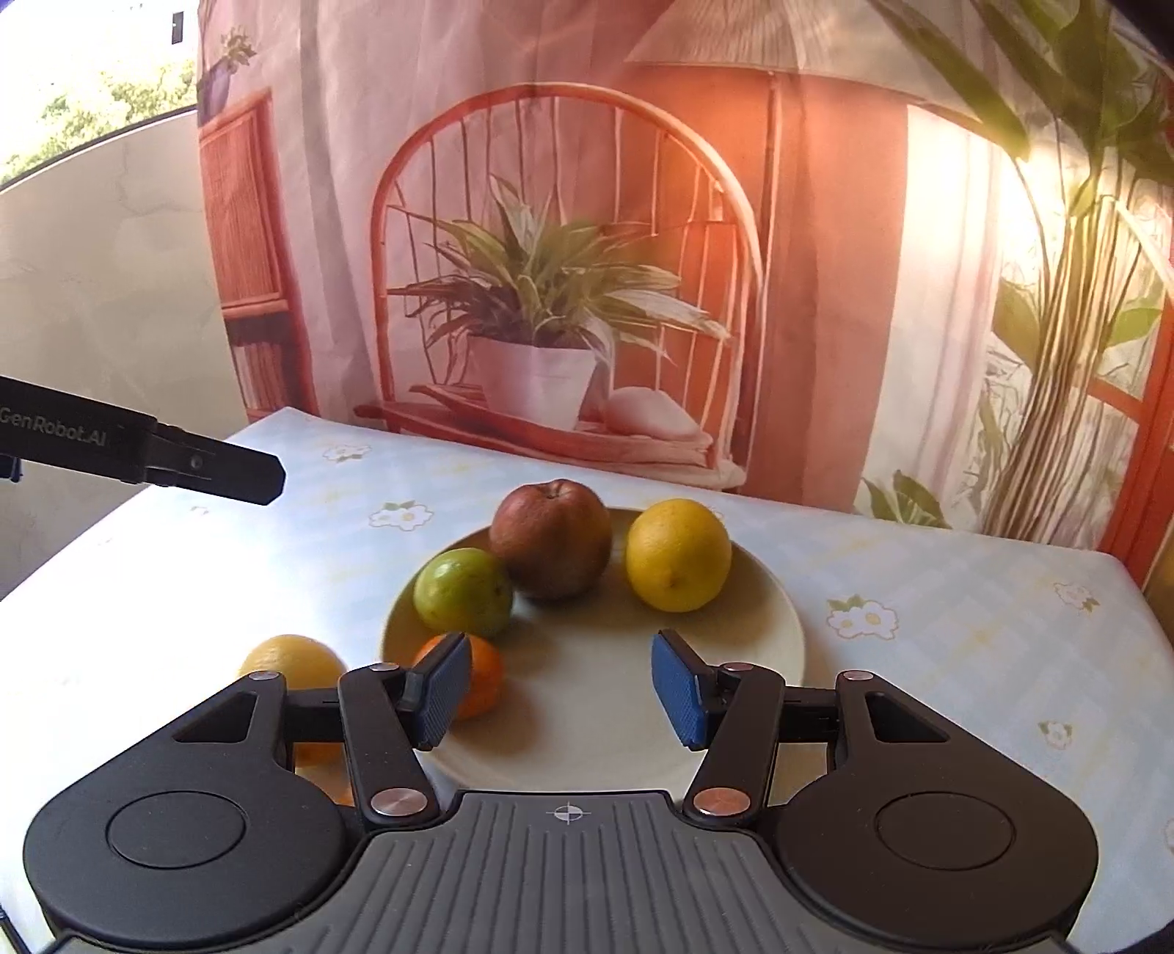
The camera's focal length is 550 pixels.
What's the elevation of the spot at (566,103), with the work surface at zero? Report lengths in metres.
0.297 m

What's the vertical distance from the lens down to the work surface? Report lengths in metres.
0.201 m

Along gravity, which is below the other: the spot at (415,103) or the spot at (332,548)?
the spot at (332,548)

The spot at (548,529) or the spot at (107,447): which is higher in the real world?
the spot at (107,447)

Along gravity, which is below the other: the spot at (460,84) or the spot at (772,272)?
the spot at (772,272)

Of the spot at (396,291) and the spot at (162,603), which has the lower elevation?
the spot at (162,603)

